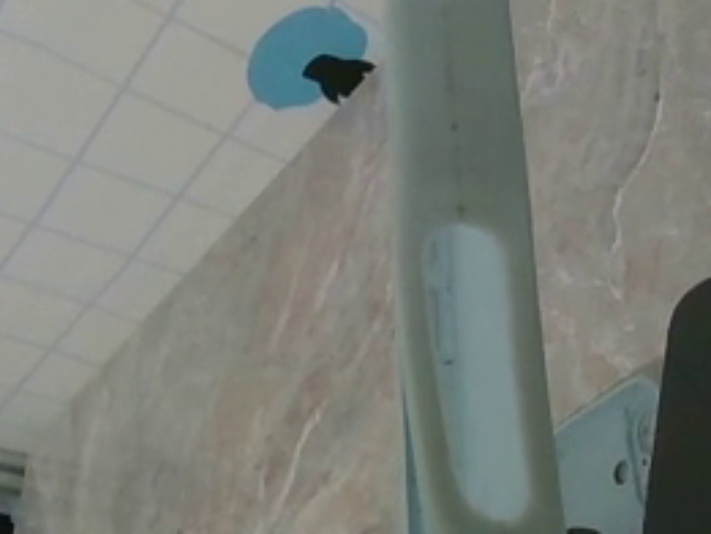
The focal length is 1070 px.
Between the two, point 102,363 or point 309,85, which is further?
point 102,363

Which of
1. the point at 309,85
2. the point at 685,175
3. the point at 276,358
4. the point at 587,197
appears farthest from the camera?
the point at 309,85

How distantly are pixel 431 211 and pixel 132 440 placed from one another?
722 millimetres

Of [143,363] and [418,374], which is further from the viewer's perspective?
[143,363]

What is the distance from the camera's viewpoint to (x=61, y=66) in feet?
2.135

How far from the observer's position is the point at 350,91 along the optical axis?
2.182ft

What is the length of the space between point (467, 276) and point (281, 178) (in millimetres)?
622

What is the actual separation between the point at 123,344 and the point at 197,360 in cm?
16.4

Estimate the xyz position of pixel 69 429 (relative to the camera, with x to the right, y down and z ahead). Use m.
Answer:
(-0.228, 0.130, 0.912)

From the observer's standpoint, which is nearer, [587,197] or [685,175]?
[685,175]

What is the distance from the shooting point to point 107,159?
0.715 m

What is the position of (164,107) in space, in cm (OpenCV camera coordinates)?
(-11.6, -10.0, 67.8)

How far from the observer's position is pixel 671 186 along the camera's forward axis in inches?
14.59

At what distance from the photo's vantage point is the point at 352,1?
23.94 inches

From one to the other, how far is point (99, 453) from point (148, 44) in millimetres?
335

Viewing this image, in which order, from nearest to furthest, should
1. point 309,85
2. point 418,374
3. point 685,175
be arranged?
point 418,374 < point 685,175 < point 309,85

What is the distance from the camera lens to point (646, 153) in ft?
1.273

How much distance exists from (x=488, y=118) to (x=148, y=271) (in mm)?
752

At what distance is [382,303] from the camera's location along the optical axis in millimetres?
526

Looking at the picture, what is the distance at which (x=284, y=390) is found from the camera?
0.590m

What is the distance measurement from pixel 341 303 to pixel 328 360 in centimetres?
3.1

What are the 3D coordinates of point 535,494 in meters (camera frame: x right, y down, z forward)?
(0.012, 0.015, 0.073)

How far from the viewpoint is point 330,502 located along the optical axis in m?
0.511
